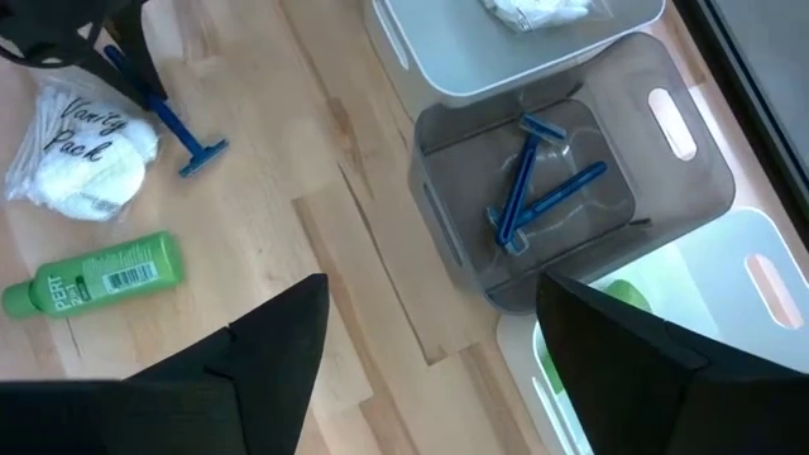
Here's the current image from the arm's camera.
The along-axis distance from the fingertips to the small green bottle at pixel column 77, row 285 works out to 12.8 cm.
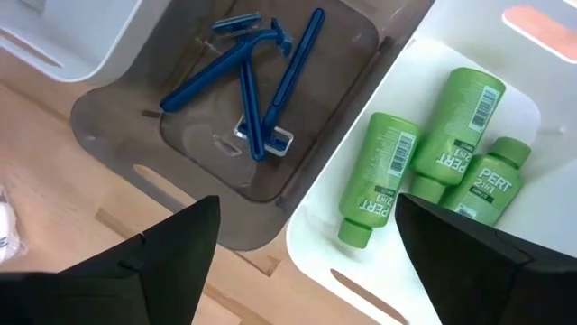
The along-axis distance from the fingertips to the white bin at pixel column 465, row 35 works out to 12.9 cm.
